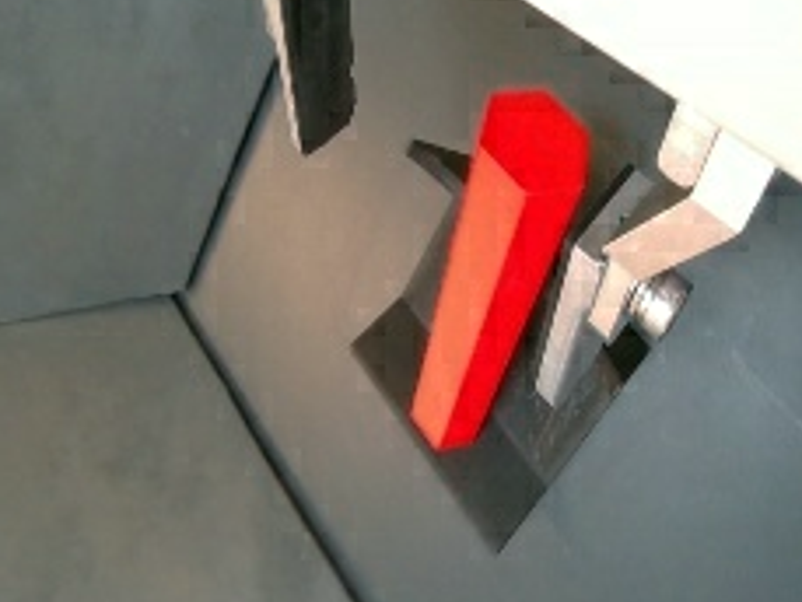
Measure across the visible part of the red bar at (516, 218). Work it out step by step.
Actual size ~ 14.9 cm
Edge pixels: (456, 445), (549, 96)
Size in pixels = sqrt((549 - 456)**2 + (445 - 96)**2) = 361 px
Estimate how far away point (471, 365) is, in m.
0.24
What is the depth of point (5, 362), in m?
0.43
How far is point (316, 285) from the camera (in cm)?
37.6
